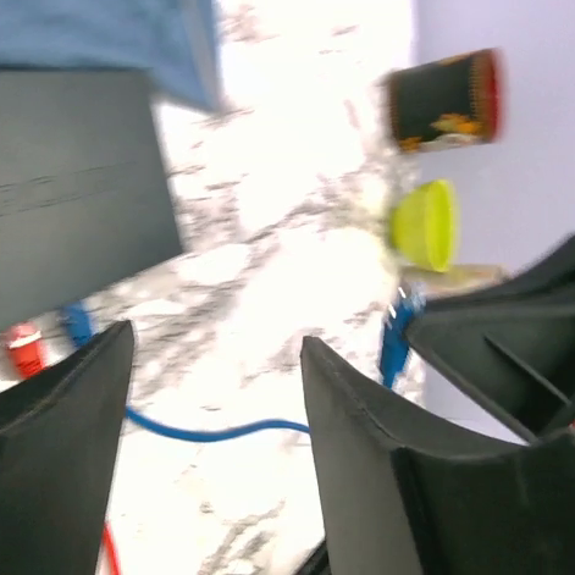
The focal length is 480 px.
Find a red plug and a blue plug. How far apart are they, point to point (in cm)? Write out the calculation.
Red plug: at (22, 339), depth ~ 20.9 cm
Blue plug: at (73, 318), depth ~ 22.6 cm
Offset in the image plane ~ 1.9 cm
Depth offset = 22.6 - 20.9 = 1.7 cm
Total distance = sqrt(offset in the image plane**2 + depth offset**2) = sqrt(1.9**2 + 1.7**2) = 2.5 cm
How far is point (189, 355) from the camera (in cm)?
31.4
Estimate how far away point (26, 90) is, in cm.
19.6
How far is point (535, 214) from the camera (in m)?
0.631
